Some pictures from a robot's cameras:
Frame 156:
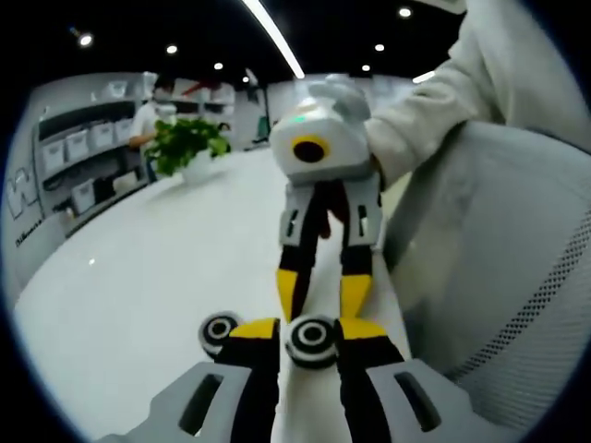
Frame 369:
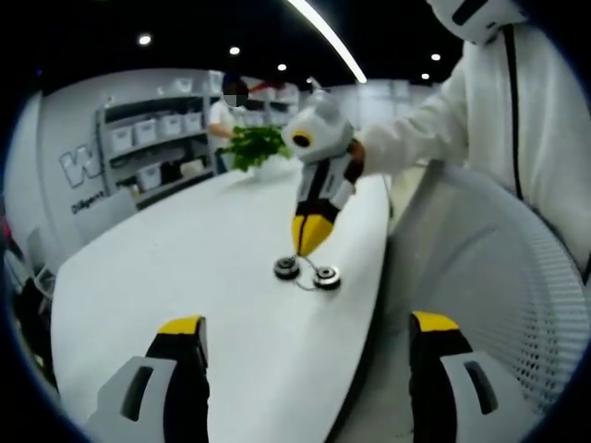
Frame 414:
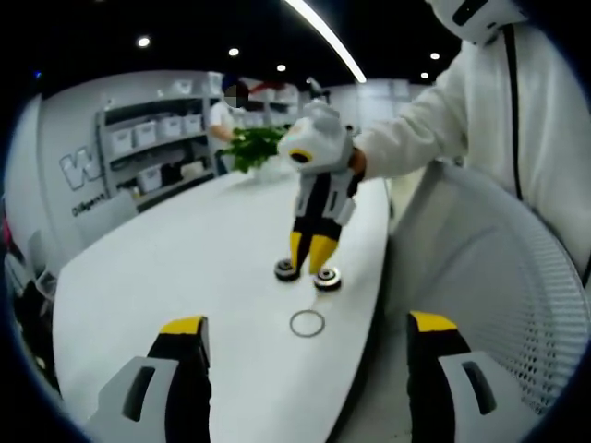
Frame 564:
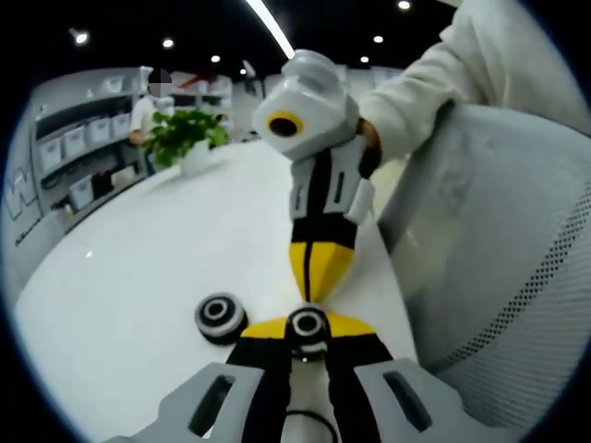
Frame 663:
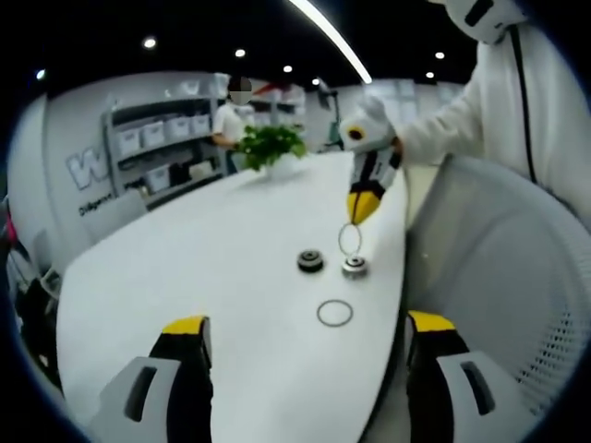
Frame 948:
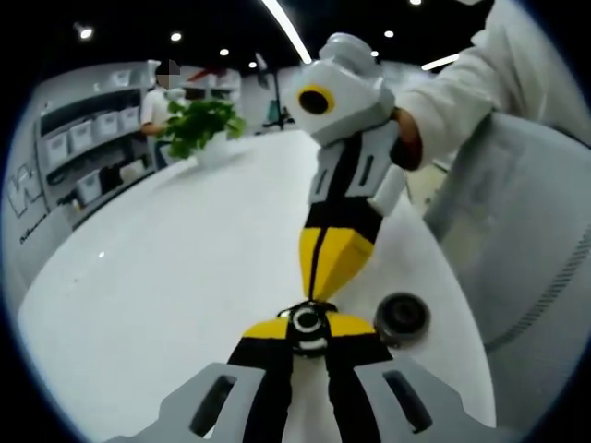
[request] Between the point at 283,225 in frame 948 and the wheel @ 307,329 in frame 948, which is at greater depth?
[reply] point at 283,225 in frame 948
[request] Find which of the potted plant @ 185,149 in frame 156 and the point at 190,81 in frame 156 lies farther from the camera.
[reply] point at 190,81 in frame 156
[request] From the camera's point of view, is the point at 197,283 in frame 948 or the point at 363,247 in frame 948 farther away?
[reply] point at 197,283 in frame 948
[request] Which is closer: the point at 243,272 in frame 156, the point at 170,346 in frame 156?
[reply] point at 170,346 in frame 156
